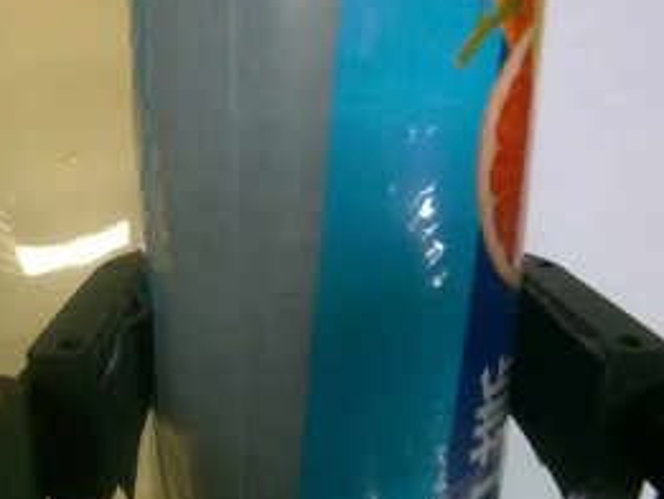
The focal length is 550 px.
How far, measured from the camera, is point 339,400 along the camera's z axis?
71mm

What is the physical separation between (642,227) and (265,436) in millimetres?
413

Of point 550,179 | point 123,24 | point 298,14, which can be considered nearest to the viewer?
point 298,14

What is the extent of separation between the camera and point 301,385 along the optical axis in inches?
2.75

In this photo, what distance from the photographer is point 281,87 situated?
2.44 inches

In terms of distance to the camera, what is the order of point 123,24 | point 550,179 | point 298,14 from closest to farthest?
point 298,14, point 123,24, point 550,179

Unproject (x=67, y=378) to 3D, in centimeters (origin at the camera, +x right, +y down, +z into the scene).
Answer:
(-3.2, 1.6, 6.3)

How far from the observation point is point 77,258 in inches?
11.06

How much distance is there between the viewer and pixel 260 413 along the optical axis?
0.232 feet

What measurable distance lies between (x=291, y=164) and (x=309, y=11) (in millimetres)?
17

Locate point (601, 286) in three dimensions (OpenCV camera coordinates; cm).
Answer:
(18.3, 2.5, 39.9)

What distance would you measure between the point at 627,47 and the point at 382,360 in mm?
446

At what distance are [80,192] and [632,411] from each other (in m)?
0.28

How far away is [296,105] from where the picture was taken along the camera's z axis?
62 millimetres

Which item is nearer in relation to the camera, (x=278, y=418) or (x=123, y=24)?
(x=278, y=418)

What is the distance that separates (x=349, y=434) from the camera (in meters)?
0.07

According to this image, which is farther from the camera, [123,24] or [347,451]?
[123,24]

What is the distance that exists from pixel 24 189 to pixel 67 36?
8.8 centimetres

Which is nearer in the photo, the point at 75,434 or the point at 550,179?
the point at 75,434

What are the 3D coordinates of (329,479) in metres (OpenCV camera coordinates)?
(0.000, 0.030, 0.072)

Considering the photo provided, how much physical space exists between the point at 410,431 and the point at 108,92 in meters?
0.28

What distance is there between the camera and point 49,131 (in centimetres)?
28.1

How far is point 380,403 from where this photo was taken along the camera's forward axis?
72 mm
